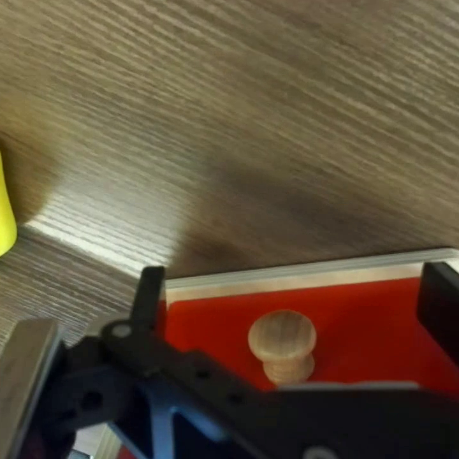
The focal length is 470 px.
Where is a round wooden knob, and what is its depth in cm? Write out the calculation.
Position in the image: (282, 335)
Endpoints: (252, 352), (315, 342)
Apparent span = sqrt((315 - 252)^2 + (352 - 342)^2) = 64 px
True span: about 2.1 cm
Distance from the camera = focal length * true span / apparent span = 470 * 2.1 / 64 = 15.4 cm
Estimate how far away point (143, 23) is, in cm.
17.3
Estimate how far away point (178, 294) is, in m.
0.214
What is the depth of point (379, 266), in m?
0.200
